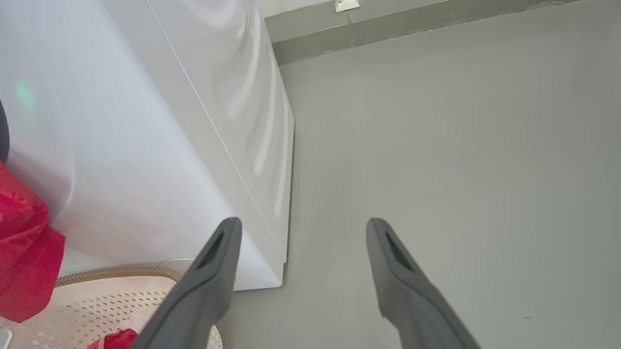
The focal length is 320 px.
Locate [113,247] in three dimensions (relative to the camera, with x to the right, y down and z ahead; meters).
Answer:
(-0.243, 0.090, 0.372)

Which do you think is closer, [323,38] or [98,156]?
[98,156]

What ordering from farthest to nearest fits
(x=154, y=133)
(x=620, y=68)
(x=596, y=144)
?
(x=620, y=68) > (x=596, y=144) > (x=154, y=133)

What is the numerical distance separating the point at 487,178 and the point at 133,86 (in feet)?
1.697

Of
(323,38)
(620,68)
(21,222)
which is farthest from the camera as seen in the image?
(323,38)

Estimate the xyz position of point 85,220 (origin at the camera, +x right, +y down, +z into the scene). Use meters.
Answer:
(-0.249, 0.051, 0.331)

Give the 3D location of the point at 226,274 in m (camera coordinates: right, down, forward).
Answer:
(-0.022, 0.026, 0.082)

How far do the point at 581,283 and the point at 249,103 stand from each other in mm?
470

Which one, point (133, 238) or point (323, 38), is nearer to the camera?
point (133, 238)

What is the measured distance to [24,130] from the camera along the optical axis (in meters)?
0.265

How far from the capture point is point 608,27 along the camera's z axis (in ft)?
2.361

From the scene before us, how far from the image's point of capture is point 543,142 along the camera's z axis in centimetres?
54.5

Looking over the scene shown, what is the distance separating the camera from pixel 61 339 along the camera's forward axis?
0.418 meters

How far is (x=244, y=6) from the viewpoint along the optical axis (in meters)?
0.463

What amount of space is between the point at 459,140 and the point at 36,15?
23.96 inches

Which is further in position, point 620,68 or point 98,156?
point 620,68

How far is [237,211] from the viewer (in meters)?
0.334

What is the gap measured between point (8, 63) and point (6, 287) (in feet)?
0.698

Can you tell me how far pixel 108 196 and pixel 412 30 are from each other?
0.901 meters

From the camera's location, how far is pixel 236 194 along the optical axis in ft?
1.103

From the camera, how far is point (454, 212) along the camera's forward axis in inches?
19.42

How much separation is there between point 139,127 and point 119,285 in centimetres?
27.0

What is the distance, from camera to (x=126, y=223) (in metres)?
0.336
